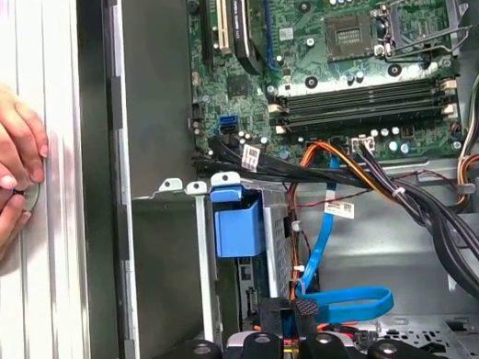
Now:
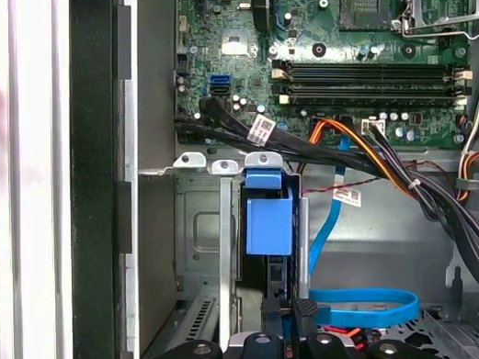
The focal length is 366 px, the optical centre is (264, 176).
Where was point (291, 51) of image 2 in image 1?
[287, 87]
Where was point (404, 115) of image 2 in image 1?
[394, 129]
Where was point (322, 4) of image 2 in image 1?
[309, 43]
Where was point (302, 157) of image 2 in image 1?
[291, 177]
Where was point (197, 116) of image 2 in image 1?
[210, 152]
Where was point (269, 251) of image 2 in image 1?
[237, 253]
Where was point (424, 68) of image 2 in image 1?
[409, 84]
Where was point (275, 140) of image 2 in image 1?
[264, 165]
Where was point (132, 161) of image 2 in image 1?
[127, 189]
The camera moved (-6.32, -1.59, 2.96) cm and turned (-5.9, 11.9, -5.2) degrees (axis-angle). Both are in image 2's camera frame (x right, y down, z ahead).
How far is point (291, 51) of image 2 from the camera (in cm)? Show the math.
Match in image 1: (287, 87)
Lens distortion: small
Corrected for the turn = (287, 87) rotated by (5.9, -11.9, 5.2) degrees = (220, 44)
Disparity in x = 220 − 291 = -71 px
Pixels from centre = 220 − 264 = -44 px
Depth = (focal length × move right − pixels from centre × move ahead) / disparity = (366 × (-6.32) − (-44) × 2.96) / (-71) = (-2313.12 − (-130.24)) / (-71) = -2182.88 / (-71) = 30.7 cm
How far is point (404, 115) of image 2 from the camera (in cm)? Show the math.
Match in image 1: (394, 129)
Lens distortion: small
Corrected for the turn = (394, 129) rotated by (5.9, -11.9, 5.2) degrees = (320, 102)
Disparity in x = 320 − 404 = -84 px
Pixels from centre = 320 − 264 = 56 px
Depth = (focal length × move right − pixels from centre × move ahead) / disparity = (366 × (-6.32) − 56 × 2.96) / (-84) = (-2313.12 − 165.76) / (-84) = -2478.88 / (-84) = 29.5 cm
